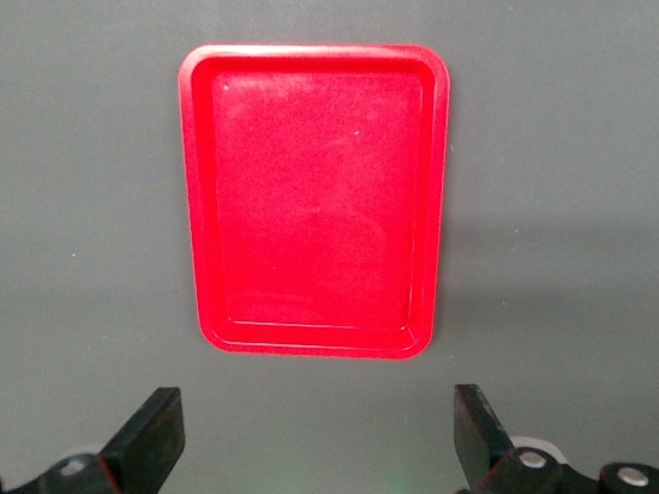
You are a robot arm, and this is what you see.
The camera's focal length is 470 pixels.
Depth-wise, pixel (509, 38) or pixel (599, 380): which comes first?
Pixel (509, 38).
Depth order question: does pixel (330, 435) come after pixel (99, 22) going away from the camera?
Yep.
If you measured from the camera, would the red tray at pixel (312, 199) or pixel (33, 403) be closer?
The red tray at pixel (312, 199).
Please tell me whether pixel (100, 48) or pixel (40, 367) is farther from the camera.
Pixel (40, 367).
